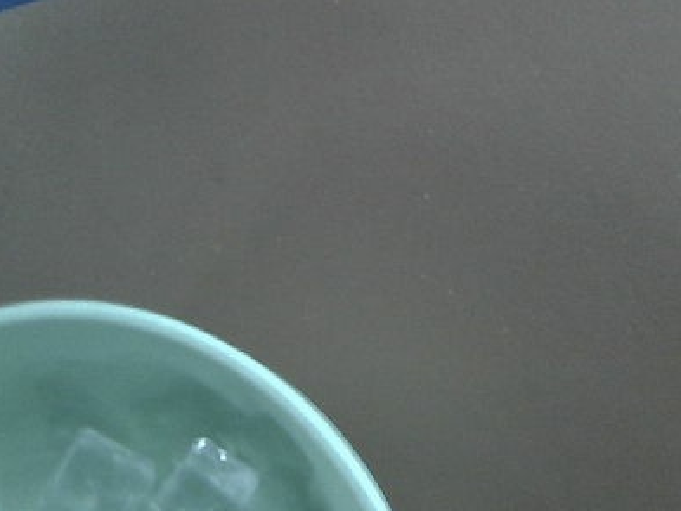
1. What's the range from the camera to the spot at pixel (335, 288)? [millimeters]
200 millimeters.
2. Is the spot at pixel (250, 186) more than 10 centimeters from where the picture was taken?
Yep.
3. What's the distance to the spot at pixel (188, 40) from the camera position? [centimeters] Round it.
22 centimeters.
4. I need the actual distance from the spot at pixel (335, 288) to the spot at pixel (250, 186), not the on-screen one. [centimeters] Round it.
4 centimeters.
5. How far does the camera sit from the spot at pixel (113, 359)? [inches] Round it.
8 inches.
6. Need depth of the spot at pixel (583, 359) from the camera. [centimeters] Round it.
18 centimeters.
